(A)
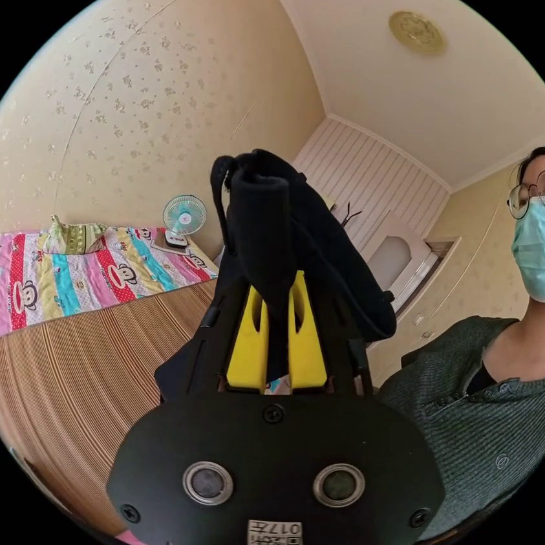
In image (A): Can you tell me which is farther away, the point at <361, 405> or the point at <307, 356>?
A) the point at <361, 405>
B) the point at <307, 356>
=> B)
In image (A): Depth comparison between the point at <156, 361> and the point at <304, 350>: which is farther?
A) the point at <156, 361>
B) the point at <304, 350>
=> A)
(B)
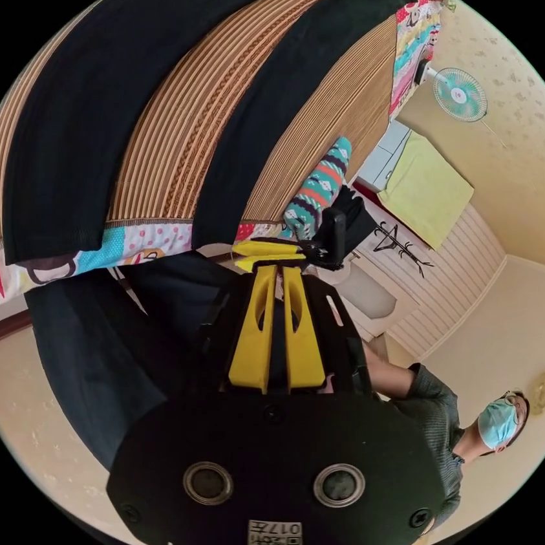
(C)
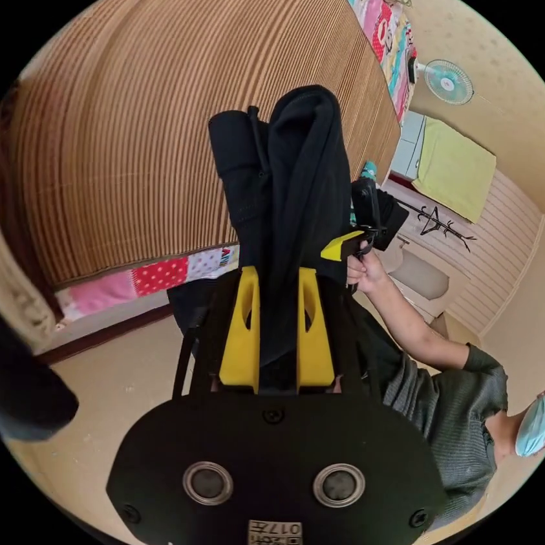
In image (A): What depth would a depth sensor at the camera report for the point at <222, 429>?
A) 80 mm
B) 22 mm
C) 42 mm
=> C)
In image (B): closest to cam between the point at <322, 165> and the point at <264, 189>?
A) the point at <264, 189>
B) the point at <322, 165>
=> A)
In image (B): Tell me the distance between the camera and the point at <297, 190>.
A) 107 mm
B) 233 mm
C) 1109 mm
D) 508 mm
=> D)
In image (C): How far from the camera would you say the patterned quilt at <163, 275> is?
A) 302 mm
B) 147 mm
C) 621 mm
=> A)
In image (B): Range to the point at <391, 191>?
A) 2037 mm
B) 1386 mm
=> B)
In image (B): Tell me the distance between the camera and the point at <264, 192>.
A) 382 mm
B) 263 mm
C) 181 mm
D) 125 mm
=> A)
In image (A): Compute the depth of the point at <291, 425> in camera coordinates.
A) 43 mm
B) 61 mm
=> A)
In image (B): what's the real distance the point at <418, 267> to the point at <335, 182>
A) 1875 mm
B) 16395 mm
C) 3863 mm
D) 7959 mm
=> A)
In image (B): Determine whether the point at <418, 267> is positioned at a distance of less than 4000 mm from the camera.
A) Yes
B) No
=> A)
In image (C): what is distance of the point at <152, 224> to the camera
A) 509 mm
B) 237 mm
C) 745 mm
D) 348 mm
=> B)
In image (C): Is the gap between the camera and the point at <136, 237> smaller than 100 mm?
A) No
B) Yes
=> A)
